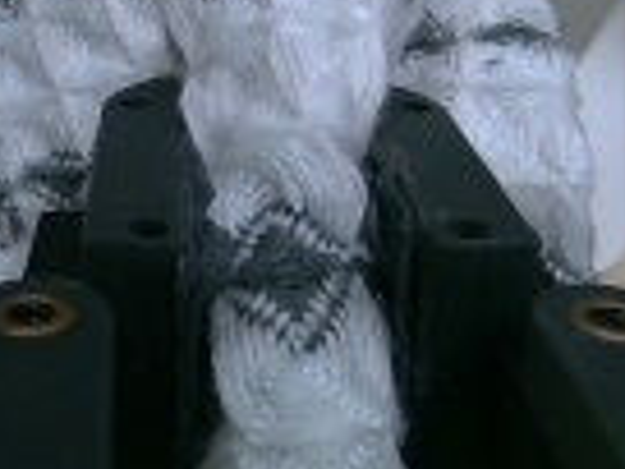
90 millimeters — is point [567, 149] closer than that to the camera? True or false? false
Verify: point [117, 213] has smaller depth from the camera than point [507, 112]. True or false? true
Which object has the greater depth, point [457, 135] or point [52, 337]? point [457, 135]
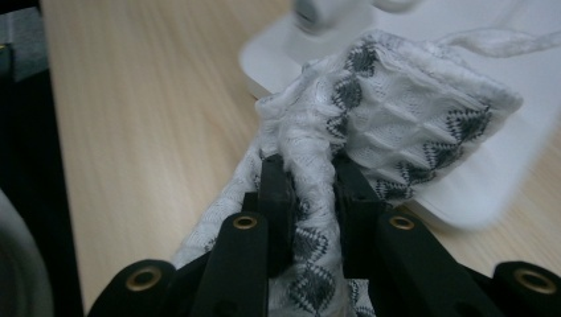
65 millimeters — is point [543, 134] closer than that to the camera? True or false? false
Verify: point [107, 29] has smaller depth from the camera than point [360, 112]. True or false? false
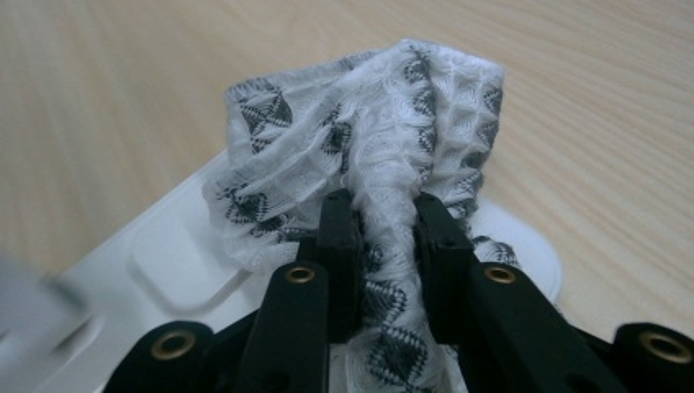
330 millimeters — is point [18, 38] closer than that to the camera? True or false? true
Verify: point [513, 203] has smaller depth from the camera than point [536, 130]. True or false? true
